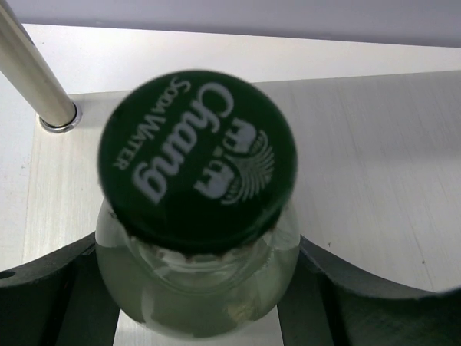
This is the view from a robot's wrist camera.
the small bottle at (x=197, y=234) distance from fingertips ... 8.3 cm
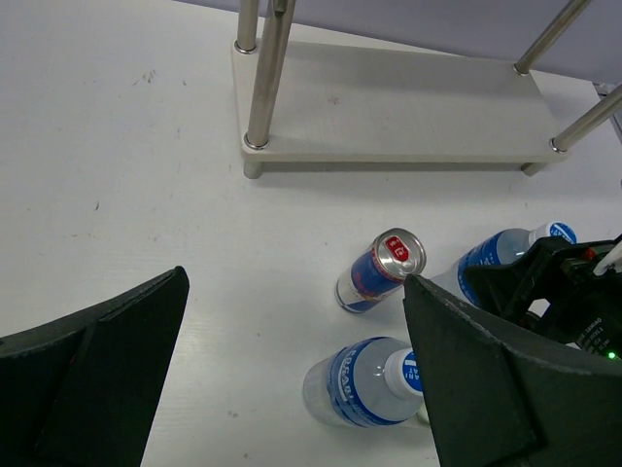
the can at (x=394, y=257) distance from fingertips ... 21.7 cm
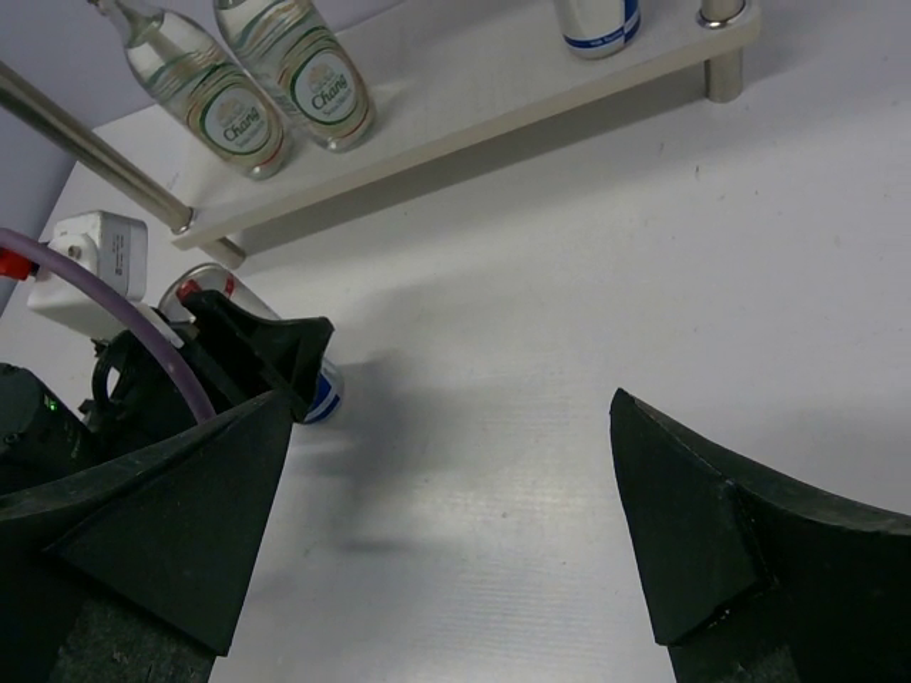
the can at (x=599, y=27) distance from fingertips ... 32.0 cm
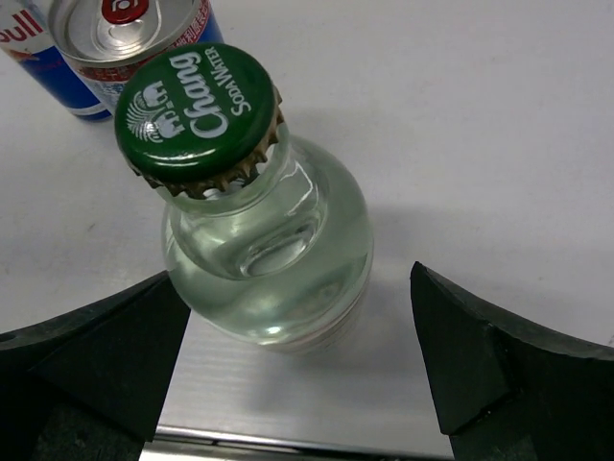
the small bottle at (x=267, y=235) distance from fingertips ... 7.3 cm
